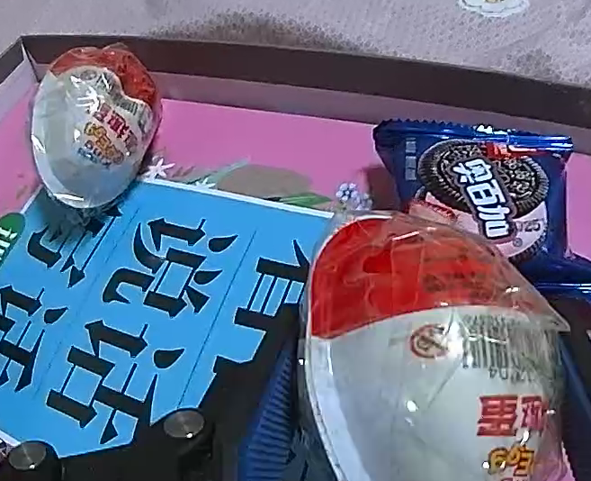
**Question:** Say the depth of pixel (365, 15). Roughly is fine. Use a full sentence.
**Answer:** Pixel (365, 15) appears at a camera distance of 26 centimeters.

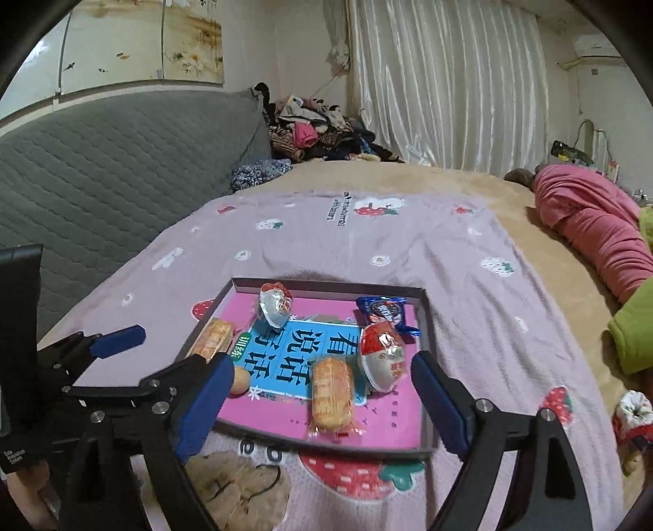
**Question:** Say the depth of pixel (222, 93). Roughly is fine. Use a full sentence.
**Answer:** Pixel (222, 93) appears at a camera distance of 109 centimeters.

